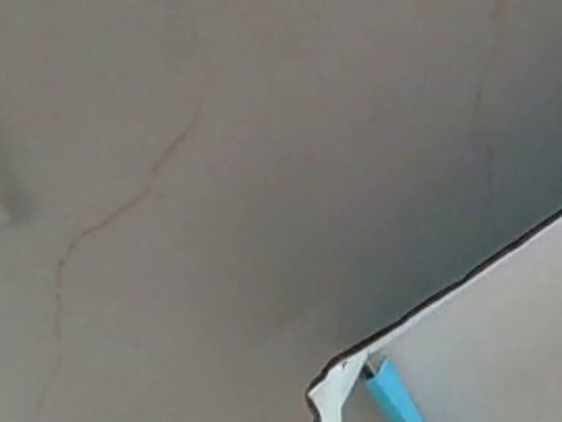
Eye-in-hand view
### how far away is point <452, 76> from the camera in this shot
~11.9 in

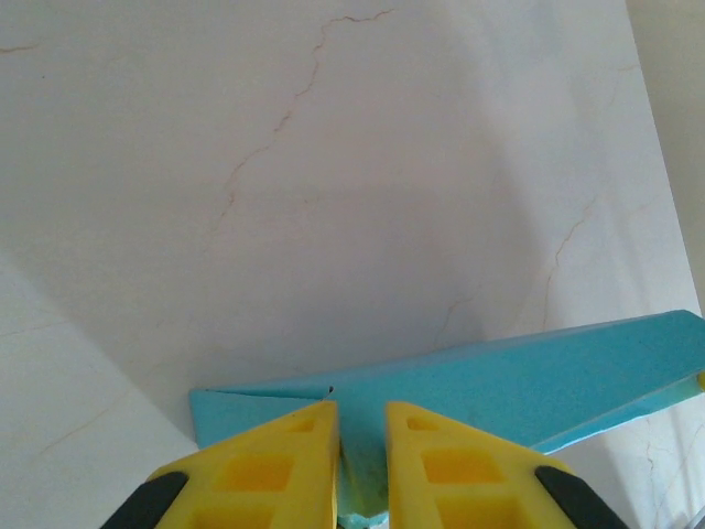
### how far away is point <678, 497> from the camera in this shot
~16.7 in

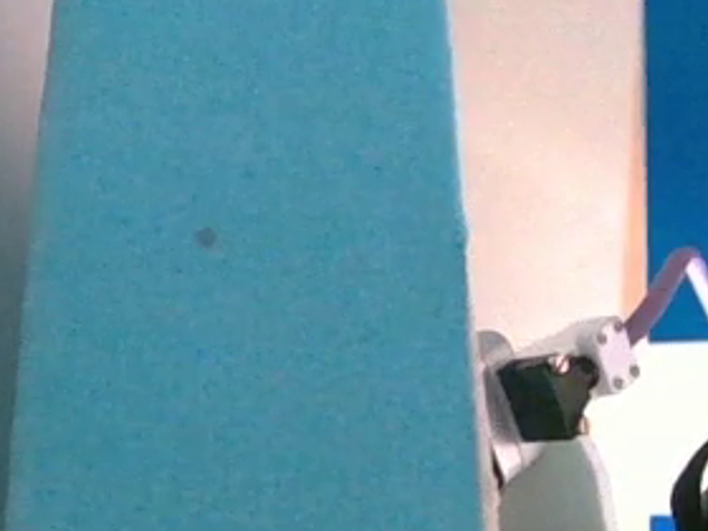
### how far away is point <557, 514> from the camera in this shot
~11.6 in

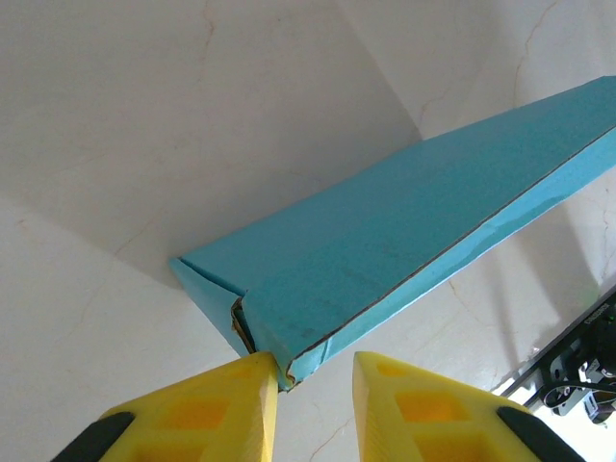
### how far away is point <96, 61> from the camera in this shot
~7.5 in

